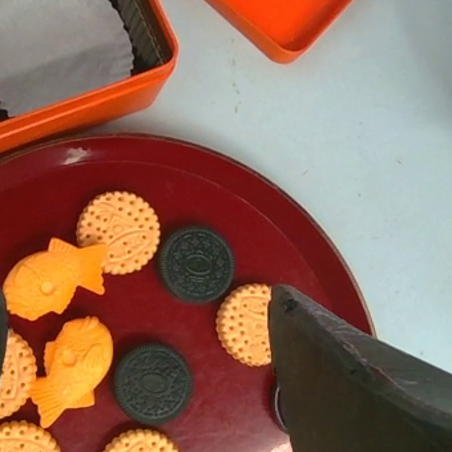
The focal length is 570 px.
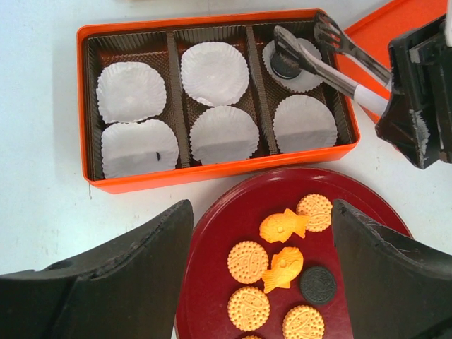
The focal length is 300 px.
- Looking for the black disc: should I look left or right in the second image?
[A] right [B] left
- [A] right
